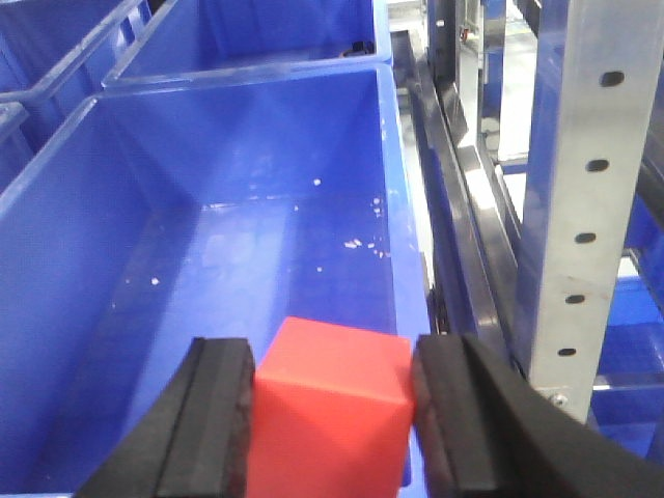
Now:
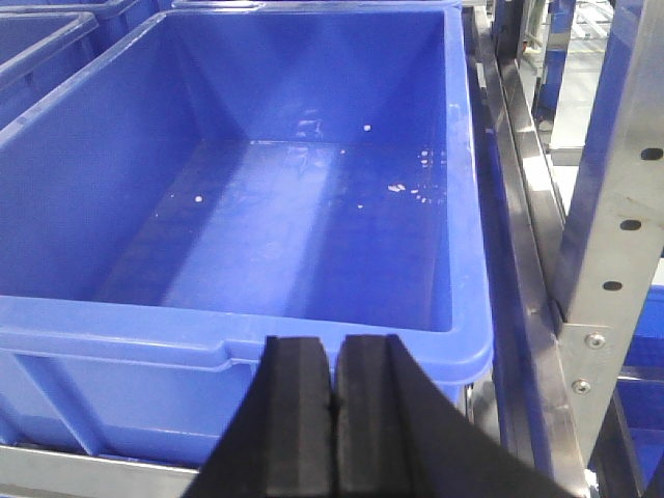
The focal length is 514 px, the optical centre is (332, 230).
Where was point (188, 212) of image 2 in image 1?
[146, 298]
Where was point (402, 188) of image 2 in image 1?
[358, 243]
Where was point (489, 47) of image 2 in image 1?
[427, 74]
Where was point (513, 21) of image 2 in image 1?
[446, 41]
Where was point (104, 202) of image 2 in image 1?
[56, 312]
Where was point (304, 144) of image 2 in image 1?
[256, 204]
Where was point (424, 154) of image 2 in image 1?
[376, 201]
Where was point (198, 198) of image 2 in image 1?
[155, 281]
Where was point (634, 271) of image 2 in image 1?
[585, 337]
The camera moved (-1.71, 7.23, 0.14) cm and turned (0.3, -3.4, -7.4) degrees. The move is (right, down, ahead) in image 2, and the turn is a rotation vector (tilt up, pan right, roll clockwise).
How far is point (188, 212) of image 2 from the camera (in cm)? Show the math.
Match in image 1: (146, 298)
Lens distortion: small
Corrected for the turn = (146, 298) rotated by (-0.3, 3.4, 7.4) degrees = (172, 277)
Parallax in y = 277 - 212 = 65 px
Pixels from centre = 277 - 230 = 47 px
Depth = (focal length · move down - pixels from centre · move ahead) / parallax = (514 · 7.23 - 47 · 0.14) / 65 = (3716.22 - 6.58) / 65 = 3709.64 / 65 = 57.1 cm
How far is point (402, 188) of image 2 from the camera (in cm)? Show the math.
Match in image 1: (358, 243)
Lens distortion: small
Corrected for the turn = (358, 243) rotated by (-0.3, 3.4, 7.4) degrees = (387, 251)
Parallax in y = 251 - 188 = 63 px
Pixels from centre = 251 - 230 = 21 px
Depth = (focal length · move down - pixels from centre · move ahead) / parallax = (514 · 7.23 - 21 · 0.14) / 63 = (3716.22 - 2.94) / 63 = 3713.28 / 63 = 58.9 cm
